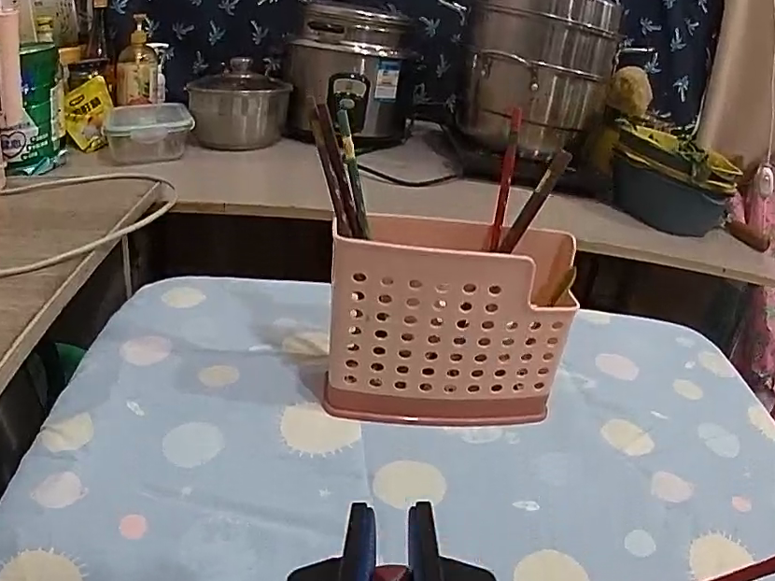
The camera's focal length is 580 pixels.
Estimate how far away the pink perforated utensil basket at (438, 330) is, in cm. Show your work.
Actual size ≈ 18.0 cm
Edge pixels: (331, 315), (569, 330)
Apparent size = √((569 - 331)² + (330 - 315)²) = 238 px
Distance = focal length · actual size / apparent size = 580 · 18.0 / 238 = 43.9 cm
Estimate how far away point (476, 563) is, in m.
0.34
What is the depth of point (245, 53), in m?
1.13
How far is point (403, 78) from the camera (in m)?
0.95
